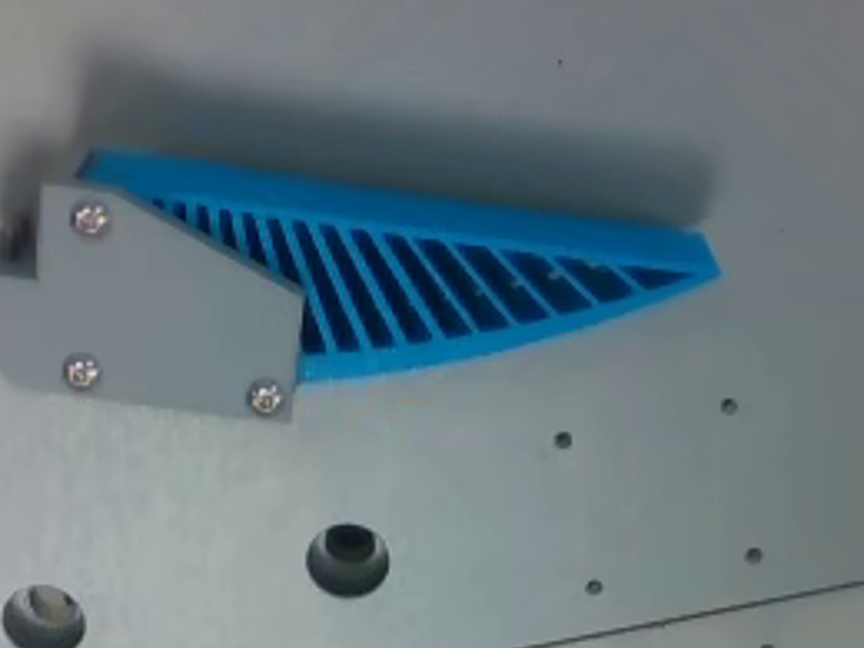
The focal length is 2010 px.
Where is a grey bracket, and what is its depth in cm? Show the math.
Location: (127, 314)
Edge pixels: (122, 400), (150, 206)
Size in the image = sqrt((150 - 122)^2 + (400 - 206)^2) = 196 px
Actual size ≈ 3.8 cm
Depth = focal length * actual size / size in the image = 2010 * 3.8 / 196 = 39.0 cm
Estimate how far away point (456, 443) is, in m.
0.44
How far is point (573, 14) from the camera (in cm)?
39.7
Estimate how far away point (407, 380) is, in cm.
43.1
